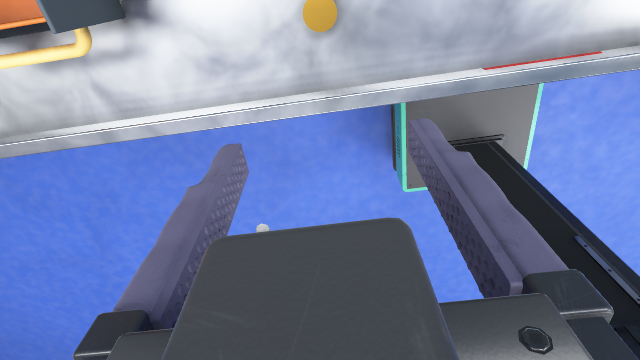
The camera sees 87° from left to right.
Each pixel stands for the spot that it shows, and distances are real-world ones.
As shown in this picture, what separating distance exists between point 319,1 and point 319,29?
21mm

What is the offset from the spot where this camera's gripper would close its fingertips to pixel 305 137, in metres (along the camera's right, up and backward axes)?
(-0.058, 0.144, -1.113)

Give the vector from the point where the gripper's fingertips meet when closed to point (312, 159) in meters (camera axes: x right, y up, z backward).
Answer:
(-0.032, 0.064, -1.162)

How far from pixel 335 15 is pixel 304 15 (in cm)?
2.5

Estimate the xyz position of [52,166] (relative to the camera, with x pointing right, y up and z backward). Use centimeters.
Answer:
(-105.8, 5.3, -133.9)

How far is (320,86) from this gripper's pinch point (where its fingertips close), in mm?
165

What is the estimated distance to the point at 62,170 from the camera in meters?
1.349

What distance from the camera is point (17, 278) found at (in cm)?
166.4

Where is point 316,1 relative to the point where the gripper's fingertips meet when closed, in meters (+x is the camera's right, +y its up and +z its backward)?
(-0.005, 0.126, -0.101)

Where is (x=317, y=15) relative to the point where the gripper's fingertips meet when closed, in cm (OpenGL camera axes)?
(-0.5, 11.7, -10.7)

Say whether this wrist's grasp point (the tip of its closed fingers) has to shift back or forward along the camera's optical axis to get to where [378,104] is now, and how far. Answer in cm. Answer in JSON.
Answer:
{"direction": "forward", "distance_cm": 13.4}

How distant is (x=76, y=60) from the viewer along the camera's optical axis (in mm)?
303

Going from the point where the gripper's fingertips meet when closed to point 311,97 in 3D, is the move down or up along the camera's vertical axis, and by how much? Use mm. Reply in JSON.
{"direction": "up", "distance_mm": 58}

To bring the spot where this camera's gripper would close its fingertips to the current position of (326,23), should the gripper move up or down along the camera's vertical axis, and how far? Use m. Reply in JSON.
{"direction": "up", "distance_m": 0.112}

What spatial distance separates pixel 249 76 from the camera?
31.1 centimetres

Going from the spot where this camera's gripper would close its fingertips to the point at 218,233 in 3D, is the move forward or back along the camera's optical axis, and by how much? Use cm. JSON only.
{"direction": "back", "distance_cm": 4.5}

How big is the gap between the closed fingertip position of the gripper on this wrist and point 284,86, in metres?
0.168

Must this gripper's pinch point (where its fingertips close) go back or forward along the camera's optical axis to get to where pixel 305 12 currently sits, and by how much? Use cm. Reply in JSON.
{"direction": "forward", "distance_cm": 10.5}

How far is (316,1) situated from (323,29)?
0.021 m

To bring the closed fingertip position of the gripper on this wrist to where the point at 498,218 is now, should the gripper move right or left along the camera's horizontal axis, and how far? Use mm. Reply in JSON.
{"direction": "right", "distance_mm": 46}
